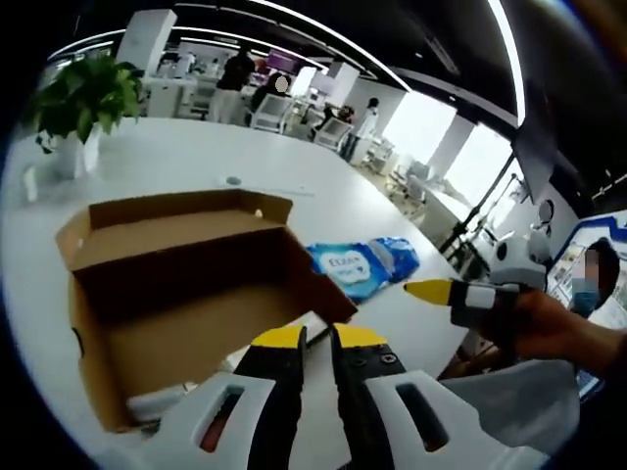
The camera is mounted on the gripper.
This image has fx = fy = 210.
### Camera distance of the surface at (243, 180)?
around 50.2cm

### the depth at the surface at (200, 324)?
around 20.7cm

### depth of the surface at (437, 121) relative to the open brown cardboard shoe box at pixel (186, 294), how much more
around 373.1cm

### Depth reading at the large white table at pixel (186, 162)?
around 45.6cm

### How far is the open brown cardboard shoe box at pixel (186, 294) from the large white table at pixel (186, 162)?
around 40.6cm

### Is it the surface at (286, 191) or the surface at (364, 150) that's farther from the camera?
the surface at (364, 150)

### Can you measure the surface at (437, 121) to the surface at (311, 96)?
around 312.9cm

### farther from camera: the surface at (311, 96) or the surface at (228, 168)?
the surface at (311, 96)

